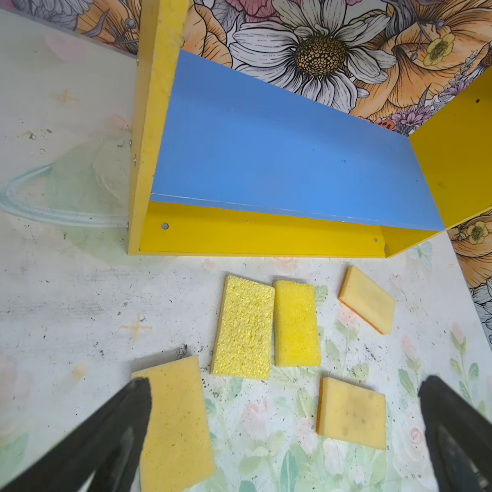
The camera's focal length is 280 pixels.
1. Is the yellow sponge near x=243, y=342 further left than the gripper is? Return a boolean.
true
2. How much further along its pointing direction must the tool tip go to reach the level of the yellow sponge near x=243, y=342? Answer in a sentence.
I'd say 8.3 inches.
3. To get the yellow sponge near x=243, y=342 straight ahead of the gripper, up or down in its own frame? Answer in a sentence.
You'd move down.
